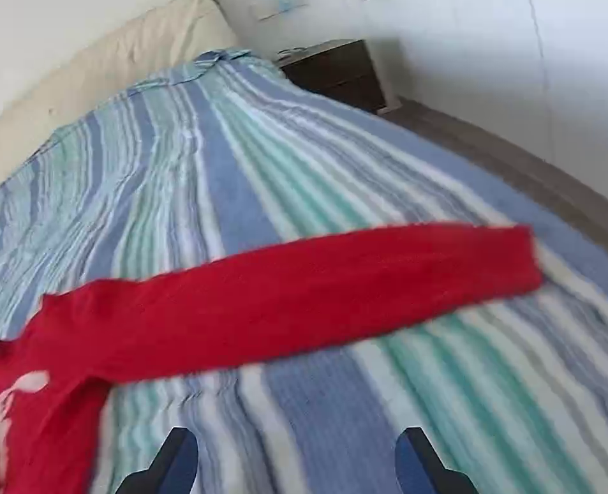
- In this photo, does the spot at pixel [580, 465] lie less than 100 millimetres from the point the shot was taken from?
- nope
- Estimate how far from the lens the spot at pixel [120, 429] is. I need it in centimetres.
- The distance between the lens and the spot at pixel [120, 429] is 25.0 centimetres.
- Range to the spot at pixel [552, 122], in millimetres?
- Along the camera's viewing axis, the spot at pixel [552, 122] is 913 millimetres out.
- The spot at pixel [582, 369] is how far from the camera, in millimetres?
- From the viewpoint of this photo, the spot at pixel [582, 369] is 160 millimetres away.
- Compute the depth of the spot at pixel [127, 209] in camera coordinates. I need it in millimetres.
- The range from the camera to the spot at pixel [127, 209] is 651 millimetres.
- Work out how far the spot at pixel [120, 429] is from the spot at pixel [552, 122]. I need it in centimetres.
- The distance of the spot at pixel [120, 429] from the spot at pixel [552, 122] is about 118.4 centimetres.
